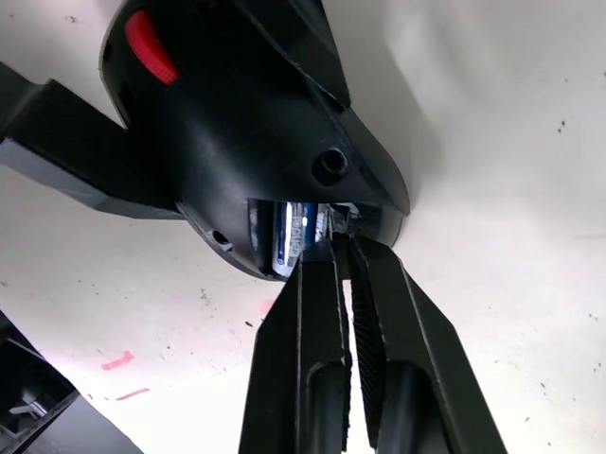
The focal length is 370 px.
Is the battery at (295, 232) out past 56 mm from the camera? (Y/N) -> Y.
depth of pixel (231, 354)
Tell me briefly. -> The estimated depth of pixel (231, 354) from the camera is 16.3 cm.
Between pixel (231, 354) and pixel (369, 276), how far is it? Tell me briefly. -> The distance separating pixel (369, 276) and pixel (231, 354) is roughly 10.8 cm.
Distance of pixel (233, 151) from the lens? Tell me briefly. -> Looking through the camera, pixel (233, 151) is about 8.9 cm away.
